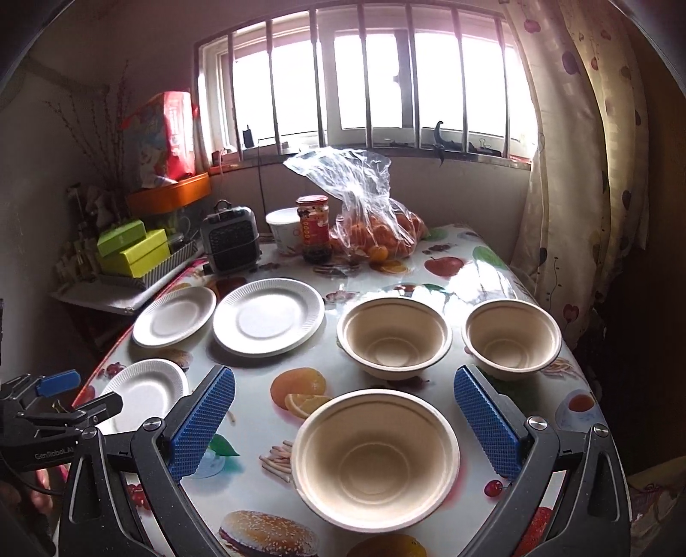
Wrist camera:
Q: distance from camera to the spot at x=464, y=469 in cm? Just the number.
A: 18.5
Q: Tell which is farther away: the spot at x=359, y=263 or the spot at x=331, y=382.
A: spot at x=359, y=263
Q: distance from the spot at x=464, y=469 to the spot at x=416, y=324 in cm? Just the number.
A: 19.1
